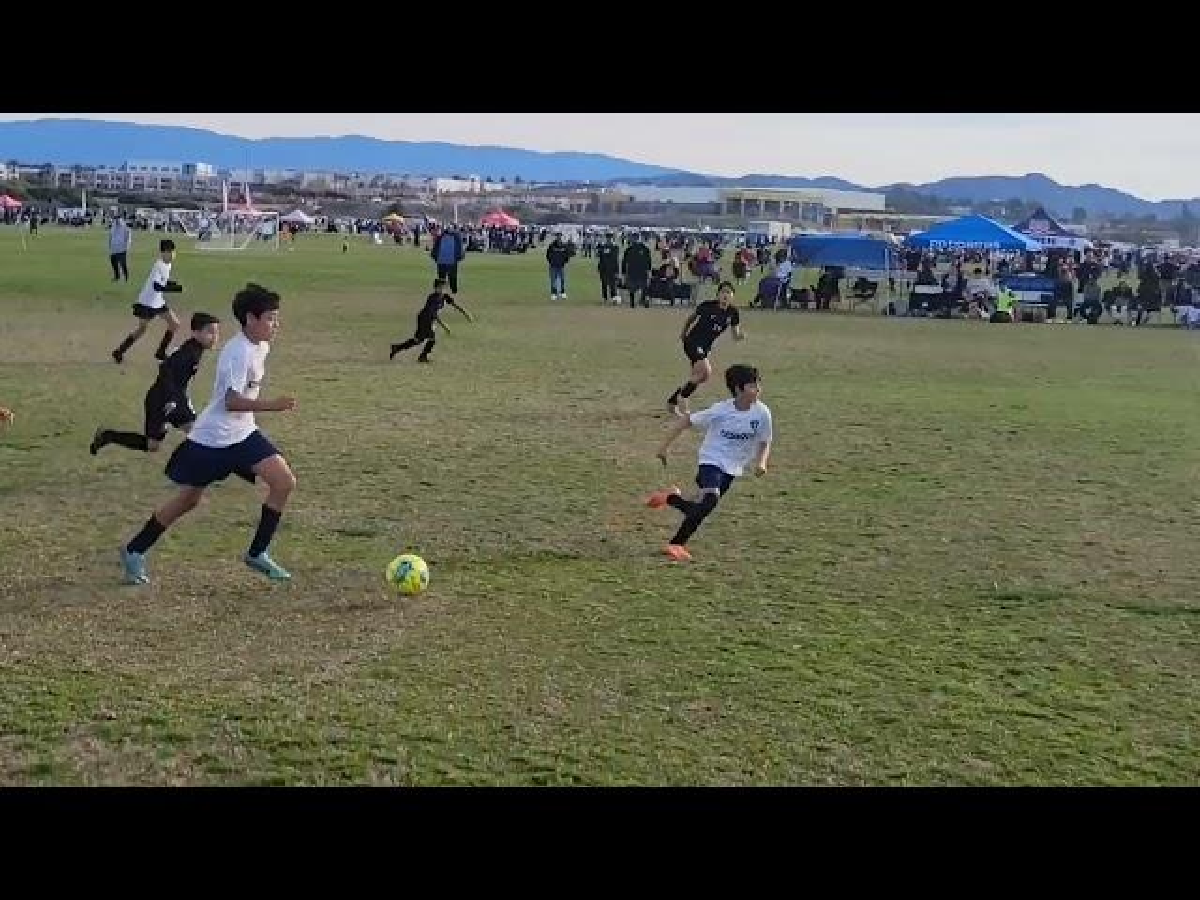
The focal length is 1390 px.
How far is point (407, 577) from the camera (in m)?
7.609
